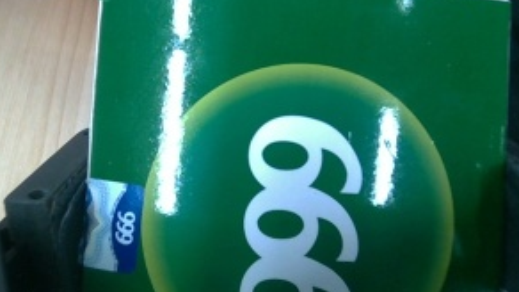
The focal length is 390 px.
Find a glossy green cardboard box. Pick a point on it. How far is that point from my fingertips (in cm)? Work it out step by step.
Where the fingertips would meet: pixel (273, 143), depth ≈ 11.4 cm
Glossy green cardboard box: pixel (295, 184), depth ≈ 6.8 cm
Ahead = object depth - fingertip depth = 6.8 - 11.4 = -4.6 cm
Right of the fingertips ≈ 0.0 cm
Down from the fingertips ≈ 0.4 cm
Straight-line distance = √(ahead² + right² + down²) = √((-4.6)² + 0.0² + 0.4²) = 4.6 cm
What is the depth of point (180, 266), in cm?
6.9
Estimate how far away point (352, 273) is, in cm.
6.8
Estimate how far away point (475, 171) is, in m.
0.070
